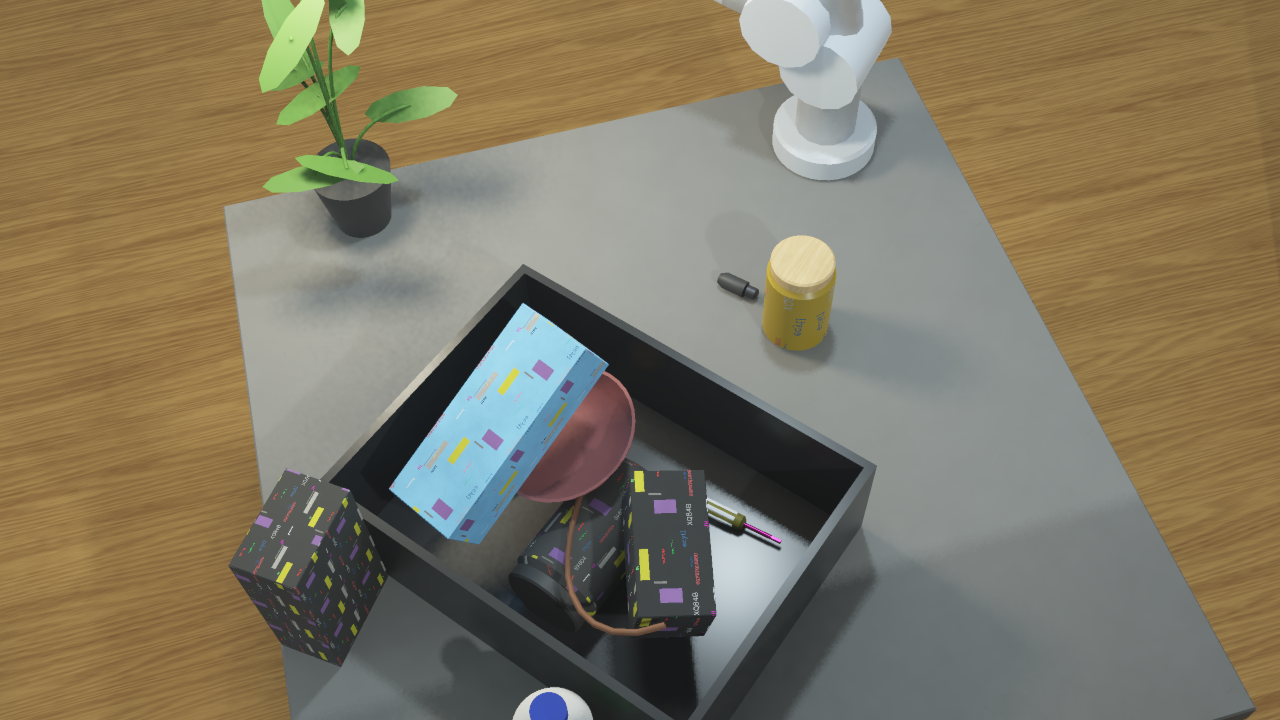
Comparing the box at pixel (668, 553) and the plug at pixel (737, 286), the smaller distance from the camera belongs to the box.
Looking through the camera, pixel (805, 150) is about 1.49m away.
Going straight from pixel (765, 569) to pixel (222, 387) covers 1.20m.
When pixel (336, 115) and pixel (766, 617) are compared by camera distance, the farther is pixel (336, 115).
Taking pixel (765, 569) as the reference, pixel (222, 387) is farther away by 0.89m.
Comparing pixel (611, 454) with pixel (585, 6), the nearer to the camera is pixel (611, 454).
